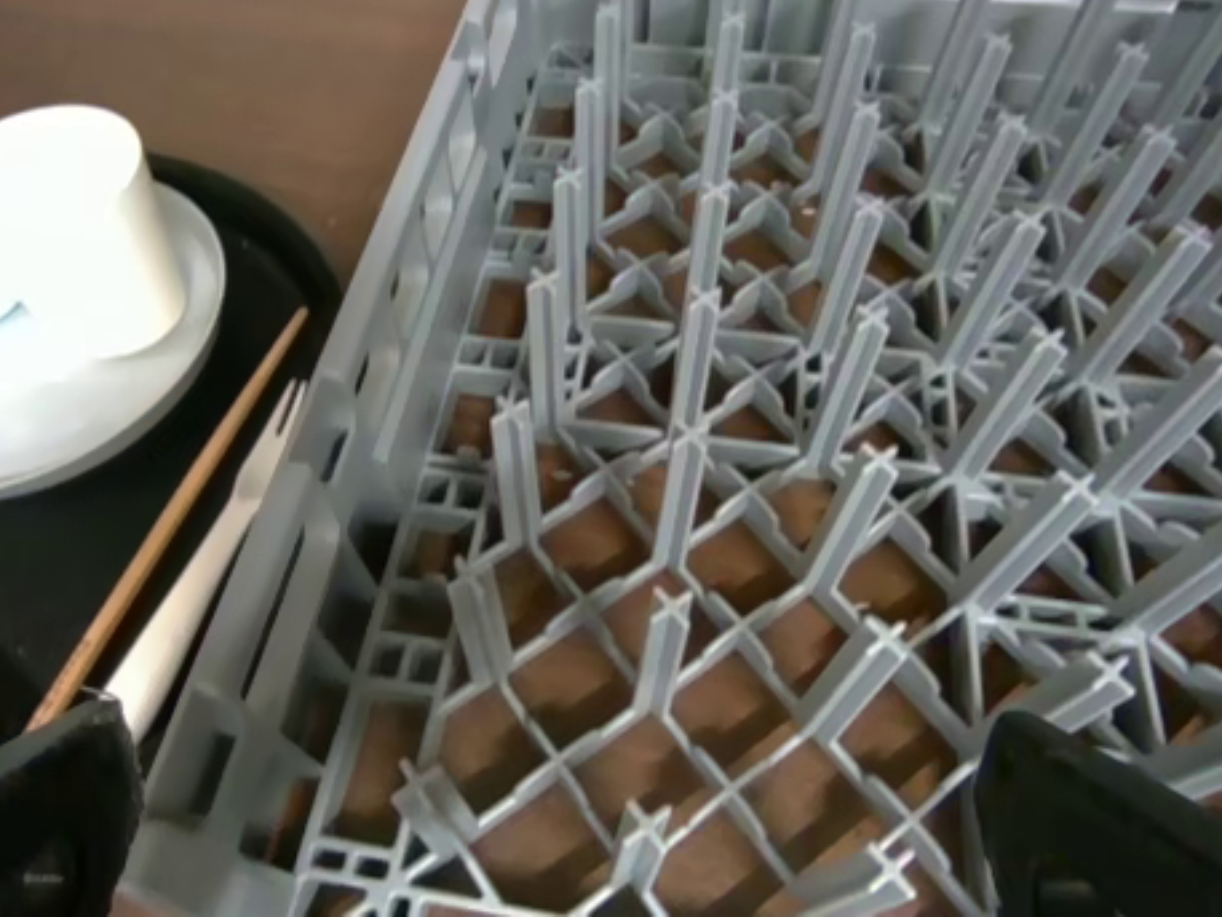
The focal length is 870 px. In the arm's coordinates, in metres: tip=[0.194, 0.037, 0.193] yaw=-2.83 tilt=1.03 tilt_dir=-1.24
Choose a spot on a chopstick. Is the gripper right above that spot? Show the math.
Chopstick: pixel (185, 498)
Spot straight below the gripper: below the picture
Offset right in the picture ~ -0.150 m
Offset up in the picture ~ 0.146 m
Picture right, in the arm's axes = (cos(yaw), sin(yaw)) = (cos(-2.83), sin(-2.83)) = (-0.952, -0.307)
Picture up, in the arm's axes = (-sin(yaw), cos(yaw)) = (0.307, -0.952)
Move = offset right * picture right + offset up * picture up = -0.150 * (-0.952, -0.307) + 0.146 * (0.307, -0.952) = (0.188, -0.093) m
Target = tip + move = (0.194, 0.037) + (0.188, -0.093) = (0.382, -0.056) m
Length of the move = sqrt(0.188**2 + (-0.093)**2) = 0.210 m
Lined up (within 0.02 m)? 0.210 >= 0.02, so no
